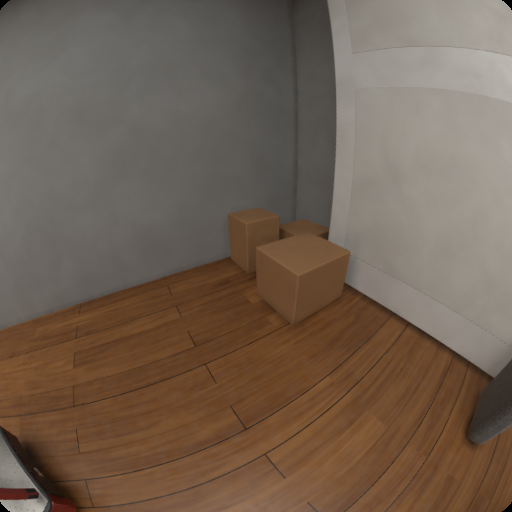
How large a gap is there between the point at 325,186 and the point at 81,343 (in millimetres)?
2178

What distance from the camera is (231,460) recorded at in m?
0.524

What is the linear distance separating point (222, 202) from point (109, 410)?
5.220 ft

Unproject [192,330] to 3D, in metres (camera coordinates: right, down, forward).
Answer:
(-0.363, 0.426, 1.138)

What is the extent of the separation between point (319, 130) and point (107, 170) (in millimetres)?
1661

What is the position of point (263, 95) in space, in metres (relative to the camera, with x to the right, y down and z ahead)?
(0.063, -1.344, 1.443)

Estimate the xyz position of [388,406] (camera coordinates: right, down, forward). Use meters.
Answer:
(0.585, 0.664, 0.651)

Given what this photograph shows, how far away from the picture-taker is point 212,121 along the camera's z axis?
1.345 metres

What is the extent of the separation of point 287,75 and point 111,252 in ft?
6.910

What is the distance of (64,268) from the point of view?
1.122 meters

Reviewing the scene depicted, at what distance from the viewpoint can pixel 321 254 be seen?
1.178 m

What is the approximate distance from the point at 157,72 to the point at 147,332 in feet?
5.589

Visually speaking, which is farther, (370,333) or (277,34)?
(277,34)

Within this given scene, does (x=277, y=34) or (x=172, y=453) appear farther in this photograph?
(x=277, y=34)

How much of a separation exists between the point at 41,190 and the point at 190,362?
4.751ft

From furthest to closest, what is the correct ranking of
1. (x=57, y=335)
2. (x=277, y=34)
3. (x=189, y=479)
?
(x=277, y=34) → (x=57, y=335) → (x=189, y=479)

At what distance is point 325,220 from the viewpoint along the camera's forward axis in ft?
6.004

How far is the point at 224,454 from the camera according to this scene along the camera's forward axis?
546 millimetres

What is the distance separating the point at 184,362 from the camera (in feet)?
3.079

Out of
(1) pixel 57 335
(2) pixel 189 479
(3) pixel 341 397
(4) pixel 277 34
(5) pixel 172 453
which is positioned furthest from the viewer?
(4) pixel 277 34

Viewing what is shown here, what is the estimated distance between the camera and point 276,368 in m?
0.917

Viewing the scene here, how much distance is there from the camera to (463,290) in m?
0.721

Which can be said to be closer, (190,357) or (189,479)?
(189,479)
